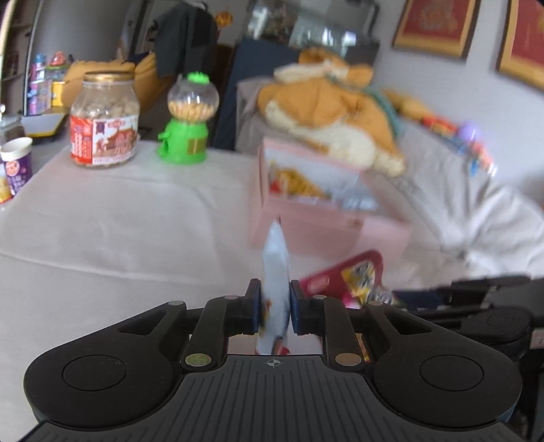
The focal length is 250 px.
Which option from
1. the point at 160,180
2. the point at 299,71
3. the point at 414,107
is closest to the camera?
the point at 160,180

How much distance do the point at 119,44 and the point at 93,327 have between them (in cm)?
388.6

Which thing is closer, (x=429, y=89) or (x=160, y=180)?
(x=160, y=180)

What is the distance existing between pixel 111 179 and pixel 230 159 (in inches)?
9.02

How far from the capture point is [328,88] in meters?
1.052

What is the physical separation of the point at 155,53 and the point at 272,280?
1473 millimetres

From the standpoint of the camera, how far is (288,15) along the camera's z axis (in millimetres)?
1283

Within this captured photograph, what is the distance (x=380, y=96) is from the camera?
112.3 centimetres

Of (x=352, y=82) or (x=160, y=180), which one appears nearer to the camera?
(x=160, y=180)

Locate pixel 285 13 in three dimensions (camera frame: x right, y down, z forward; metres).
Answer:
(0.087, -1.416, 1.263)

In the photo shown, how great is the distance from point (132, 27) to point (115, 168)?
553.5 cm

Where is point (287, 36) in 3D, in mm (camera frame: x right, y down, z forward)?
(104, -1299, 1405)

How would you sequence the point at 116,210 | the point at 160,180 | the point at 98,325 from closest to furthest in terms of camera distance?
the point at 98,325 → the point at 116,210 → the point at 160,180

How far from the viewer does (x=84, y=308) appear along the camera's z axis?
0.504ft

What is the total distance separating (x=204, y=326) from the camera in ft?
0.247

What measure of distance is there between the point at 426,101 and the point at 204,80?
1.386 metres

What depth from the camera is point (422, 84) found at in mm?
1180

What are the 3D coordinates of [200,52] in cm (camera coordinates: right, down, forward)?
(-41.0, -98.0, 116.9)

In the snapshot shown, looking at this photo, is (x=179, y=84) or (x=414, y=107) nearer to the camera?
(x=179, y=84)

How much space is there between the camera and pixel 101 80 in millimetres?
256

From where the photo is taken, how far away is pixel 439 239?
737mm

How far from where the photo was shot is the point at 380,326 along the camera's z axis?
7.3 centimetres

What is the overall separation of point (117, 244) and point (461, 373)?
27.0 centimetres
